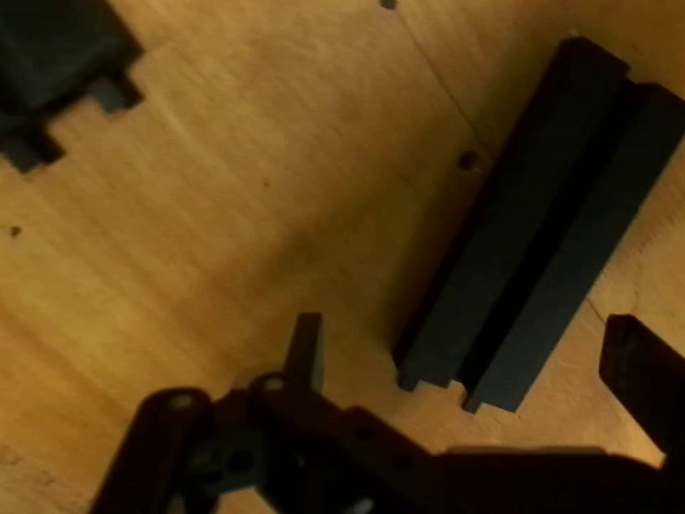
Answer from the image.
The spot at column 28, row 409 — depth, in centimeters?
The distance from the camera to the spot at column 28, row 409 is 22.5cm.

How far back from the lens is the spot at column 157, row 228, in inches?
Measured from the camera, the spot at column 157, row 228 is 8.3in away.

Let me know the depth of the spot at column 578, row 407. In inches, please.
The z-distance from the camera to the spot at column 578, row 407 is 10.0in.

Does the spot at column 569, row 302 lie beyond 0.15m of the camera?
yes

